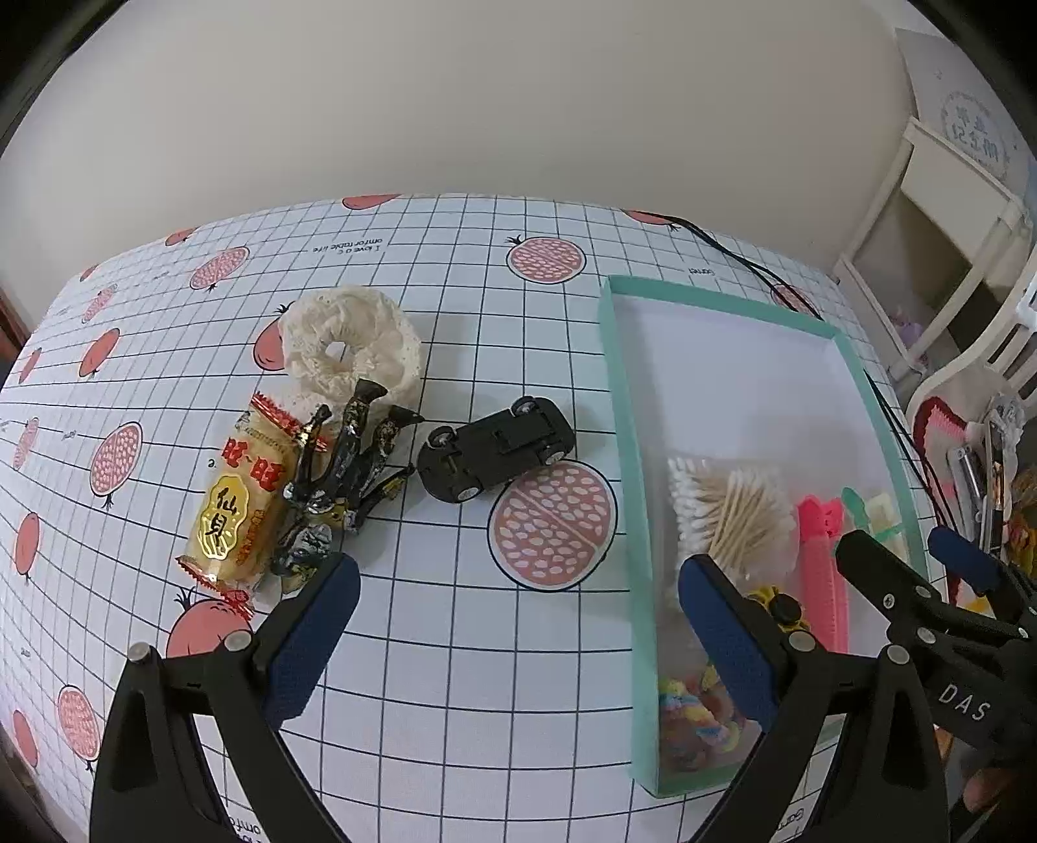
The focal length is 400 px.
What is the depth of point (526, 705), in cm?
14.9
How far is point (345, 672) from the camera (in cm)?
14.9
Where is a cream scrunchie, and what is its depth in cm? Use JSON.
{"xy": [383, 346], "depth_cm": 21.2}
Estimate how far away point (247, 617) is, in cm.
14.5
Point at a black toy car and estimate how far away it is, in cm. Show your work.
Position in the image: (494, 449)
Edges: (420, 477), (563, 415)
Apparent span = √((563 - 420)² + (477 - 415)²) = 156 px
Actual span ≈ 7.4 cm
Distance from the camera = focal length · actual span / apparent span = 400 · 7.4 / 156 = 19.0 cm
